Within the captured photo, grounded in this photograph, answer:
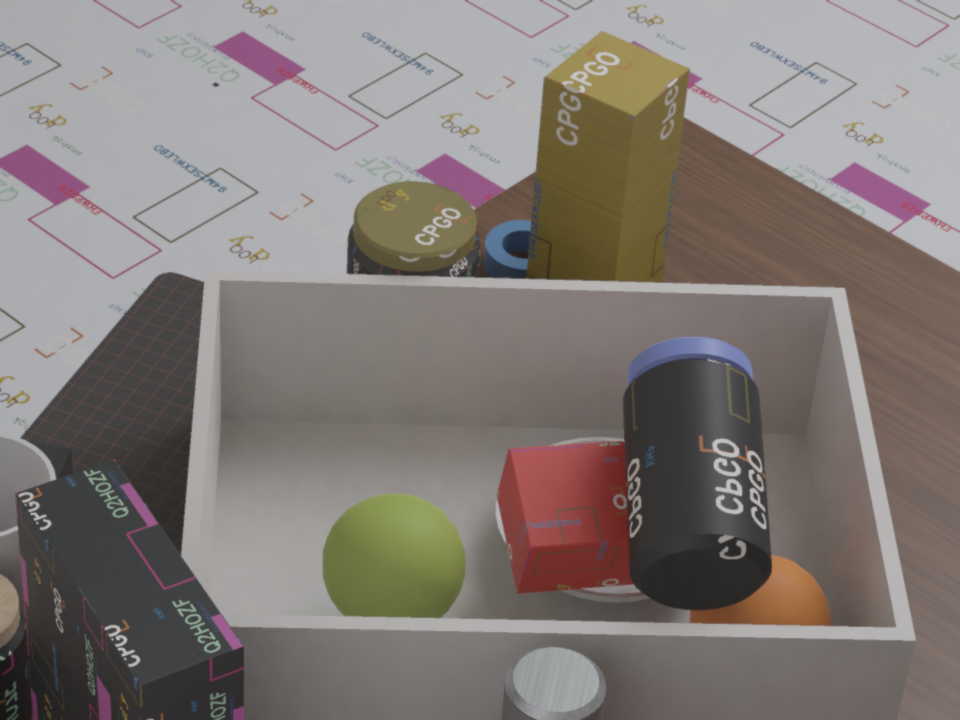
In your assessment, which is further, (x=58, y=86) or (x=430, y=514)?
(x=58, y=86)

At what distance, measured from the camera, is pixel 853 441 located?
1.572 m

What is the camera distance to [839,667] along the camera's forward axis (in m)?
1.446

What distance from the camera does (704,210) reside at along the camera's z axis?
6.262 ft

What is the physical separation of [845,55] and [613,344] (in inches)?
62.66

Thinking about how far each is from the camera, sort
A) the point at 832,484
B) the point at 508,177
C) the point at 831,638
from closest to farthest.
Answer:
the point at 831,638, the point at 832,484, the point at 508,177

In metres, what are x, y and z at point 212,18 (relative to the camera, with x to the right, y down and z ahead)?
(-0.321, -0.409, 3.166)

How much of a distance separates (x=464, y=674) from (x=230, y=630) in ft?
0.620

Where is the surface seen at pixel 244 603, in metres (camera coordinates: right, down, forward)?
(-0.141, 0.146, 1.586)

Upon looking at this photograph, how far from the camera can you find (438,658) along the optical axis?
143.3cm

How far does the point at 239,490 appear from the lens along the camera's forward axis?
1659 mm

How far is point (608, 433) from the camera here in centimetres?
171.8

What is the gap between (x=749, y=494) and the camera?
4.778ft

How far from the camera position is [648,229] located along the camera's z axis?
175.1 centimetres

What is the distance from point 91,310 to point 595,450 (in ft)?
4.252

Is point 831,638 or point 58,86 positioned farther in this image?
point 58,86

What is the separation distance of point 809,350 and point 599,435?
147 mm
